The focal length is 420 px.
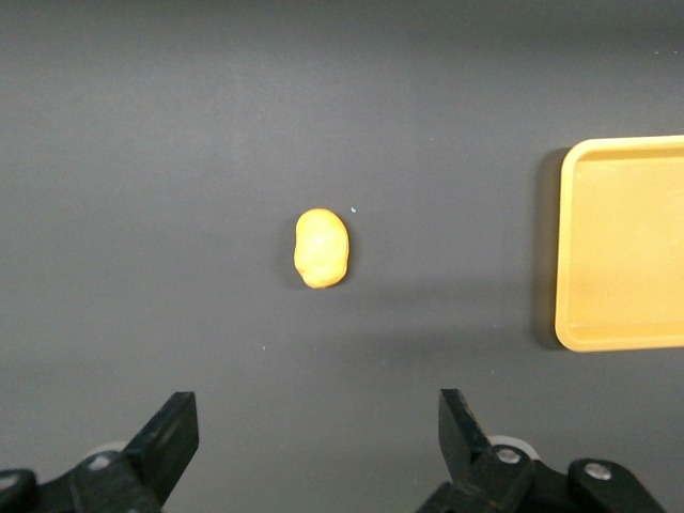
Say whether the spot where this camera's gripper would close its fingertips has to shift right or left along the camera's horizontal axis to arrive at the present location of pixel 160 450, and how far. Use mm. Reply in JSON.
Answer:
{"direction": "left", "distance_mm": 44}

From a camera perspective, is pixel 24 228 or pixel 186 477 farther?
pixel 186 477

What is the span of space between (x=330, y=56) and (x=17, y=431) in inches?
25.05

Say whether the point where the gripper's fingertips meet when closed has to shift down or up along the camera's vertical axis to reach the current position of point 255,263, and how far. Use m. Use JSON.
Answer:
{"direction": "up", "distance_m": 0.059}

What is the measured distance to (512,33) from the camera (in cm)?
48.8

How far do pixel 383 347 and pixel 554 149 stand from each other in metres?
0.33

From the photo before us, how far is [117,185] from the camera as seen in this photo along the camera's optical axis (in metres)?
0.50

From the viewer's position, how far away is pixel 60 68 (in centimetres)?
48.1

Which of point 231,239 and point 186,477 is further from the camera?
point 186,477

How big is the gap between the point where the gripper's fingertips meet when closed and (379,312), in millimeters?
380

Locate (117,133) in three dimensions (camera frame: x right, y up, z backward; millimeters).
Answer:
(-275, 154, -495)

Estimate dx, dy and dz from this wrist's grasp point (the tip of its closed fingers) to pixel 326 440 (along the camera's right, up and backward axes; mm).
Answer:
(-16, -185, -403)

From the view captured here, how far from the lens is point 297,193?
51.4 centimetres

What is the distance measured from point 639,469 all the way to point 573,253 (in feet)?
1.11

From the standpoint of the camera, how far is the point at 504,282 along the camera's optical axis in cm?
53.7

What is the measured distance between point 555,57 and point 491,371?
40.3 centimetres

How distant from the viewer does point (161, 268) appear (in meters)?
0.52

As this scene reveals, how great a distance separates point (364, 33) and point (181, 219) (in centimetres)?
31.5

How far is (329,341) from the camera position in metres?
0.55

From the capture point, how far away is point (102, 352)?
0.54 m

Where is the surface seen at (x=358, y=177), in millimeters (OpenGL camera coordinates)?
(16, 103, -512)

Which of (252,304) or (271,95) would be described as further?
(252,304)

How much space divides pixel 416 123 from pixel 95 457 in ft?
1.57

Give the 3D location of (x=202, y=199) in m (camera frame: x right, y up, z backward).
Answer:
(-0.176, 0.076, -0.511)

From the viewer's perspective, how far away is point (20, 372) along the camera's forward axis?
1.770 ft
